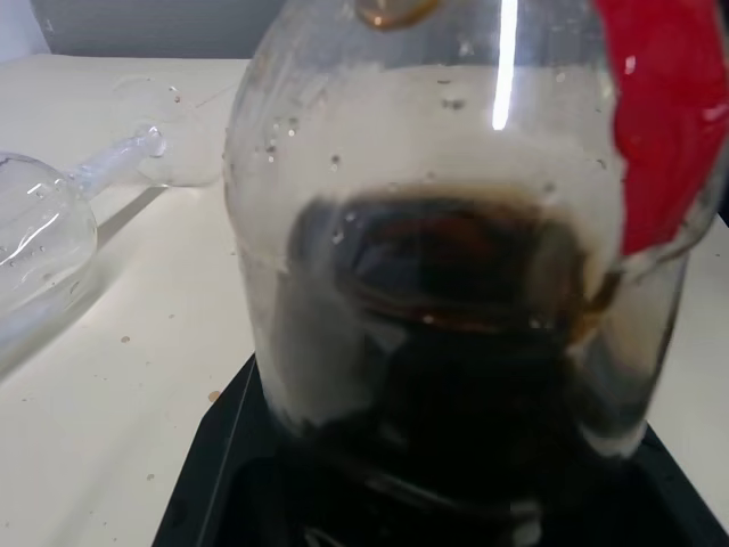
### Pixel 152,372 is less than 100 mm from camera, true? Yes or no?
no

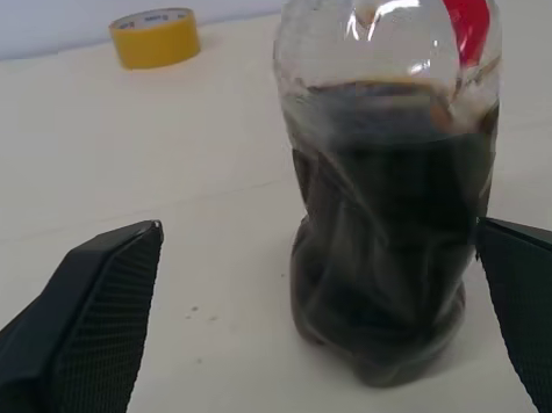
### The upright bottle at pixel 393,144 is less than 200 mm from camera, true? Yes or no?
yes

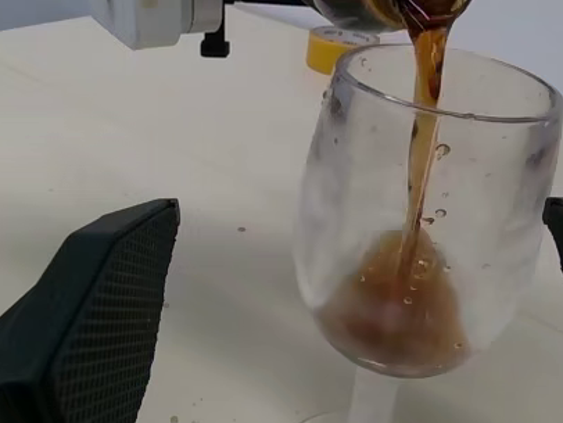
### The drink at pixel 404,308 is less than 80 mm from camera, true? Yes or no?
no

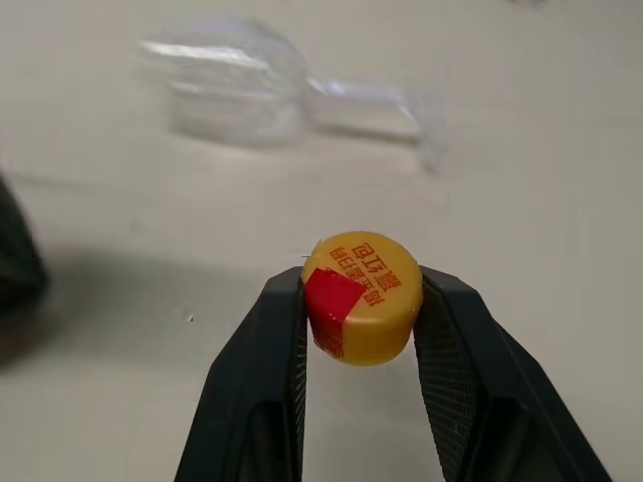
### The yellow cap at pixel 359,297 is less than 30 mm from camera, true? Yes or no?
no

